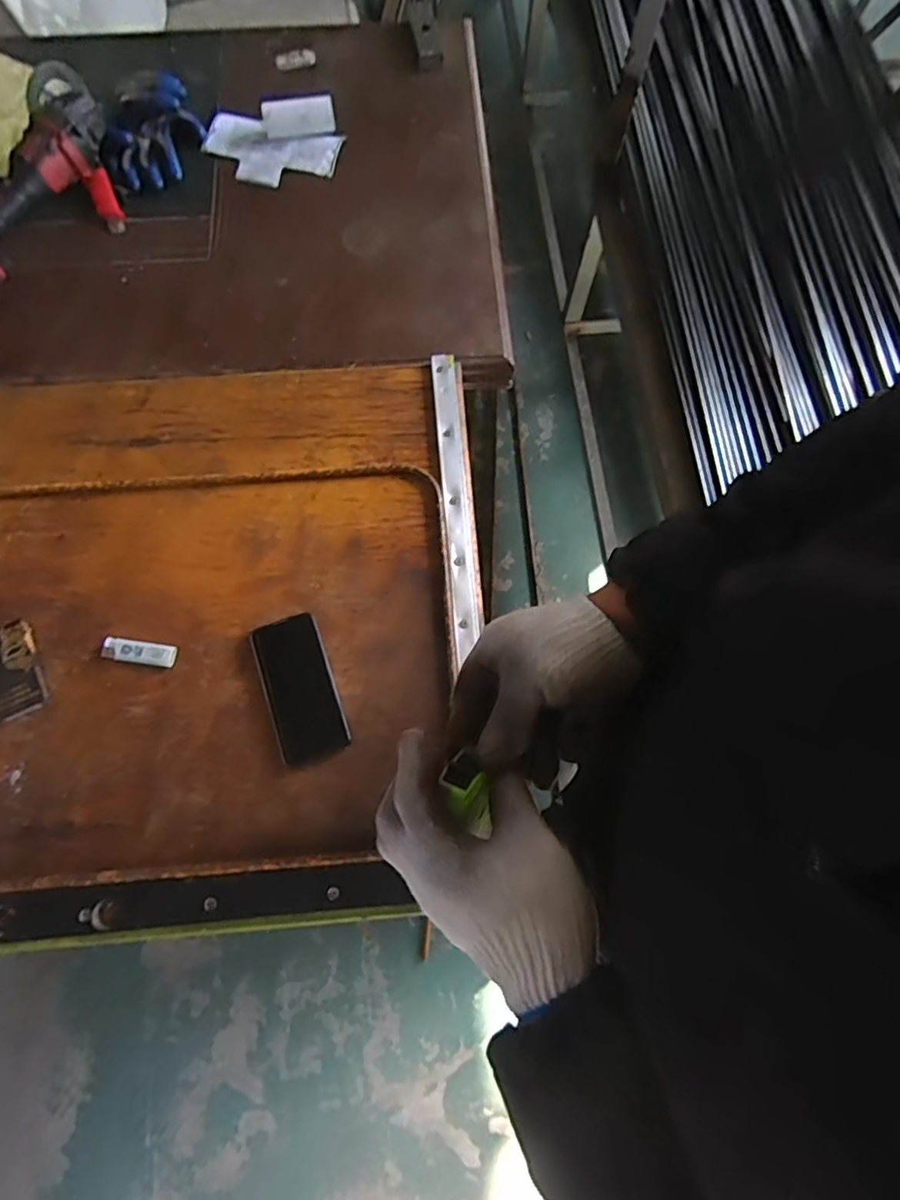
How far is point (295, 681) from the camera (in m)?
0.63
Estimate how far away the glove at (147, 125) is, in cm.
86.3
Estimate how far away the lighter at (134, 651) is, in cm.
64.2
